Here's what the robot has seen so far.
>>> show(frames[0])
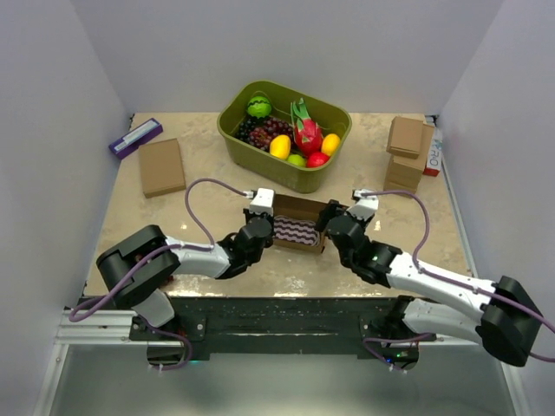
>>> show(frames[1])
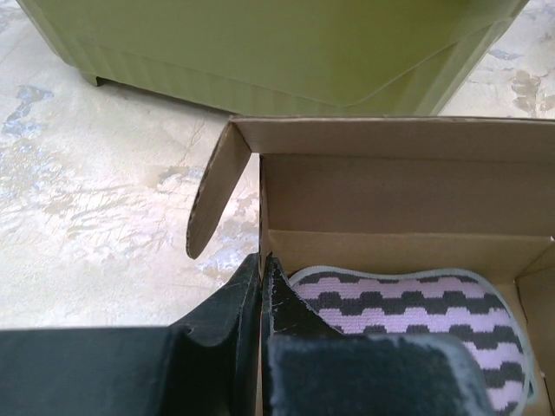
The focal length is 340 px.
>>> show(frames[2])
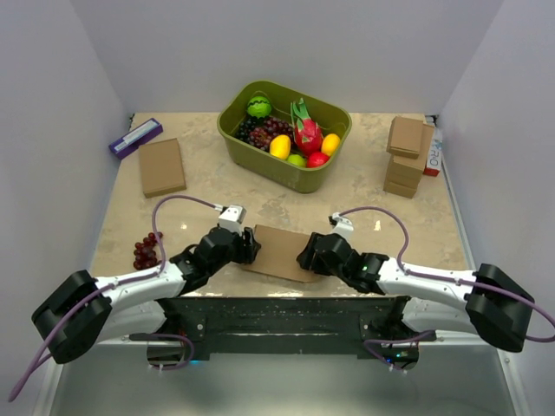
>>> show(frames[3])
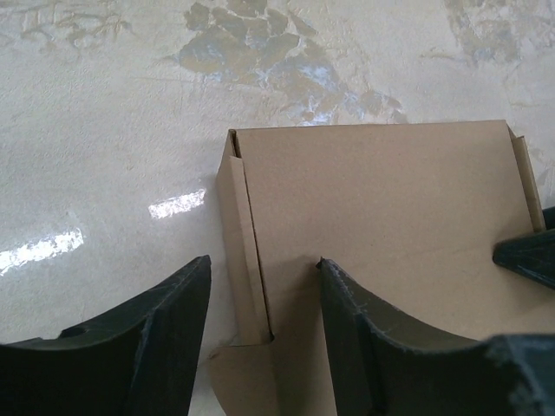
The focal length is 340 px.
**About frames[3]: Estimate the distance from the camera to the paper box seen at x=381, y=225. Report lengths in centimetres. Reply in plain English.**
Along the camera's viewing axis, the paper box seen at x=381, y=225 is 16.3 cm out.

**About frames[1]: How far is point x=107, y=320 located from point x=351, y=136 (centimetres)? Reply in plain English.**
The estimated distance from point x=351, y=136 to point x=107, y=320 is 18.9 cm.

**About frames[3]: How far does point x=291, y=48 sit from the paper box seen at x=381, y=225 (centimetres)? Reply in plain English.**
Measured in 3D, the distance from the paper box seen at x=381, y=225 to point x=291, y=48 is 13.8 cm.

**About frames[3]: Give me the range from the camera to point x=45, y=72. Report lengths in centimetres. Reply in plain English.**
Seen from the camera, point x=45, y=72 lies at a depth of 17.4 cm.

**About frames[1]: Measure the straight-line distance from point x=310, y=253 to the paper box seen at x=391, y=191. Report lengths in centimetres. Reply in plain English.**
The segment joining point x=310, y=253 and the paper box seen at x=391, y=191 has a length of 6.9 cm.

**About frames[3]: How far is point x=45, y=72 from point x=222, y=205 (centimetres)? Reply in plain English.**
A string stretched from point x=45, y=72 to point x=222, y=205 would measure 11.5 cm.

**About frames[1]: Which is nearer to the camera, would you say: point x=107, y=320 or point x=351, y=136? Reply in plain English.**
Looking at point x=107, y=320 and point x=351, y=136, the camera sits closer to point x=351, y=136.

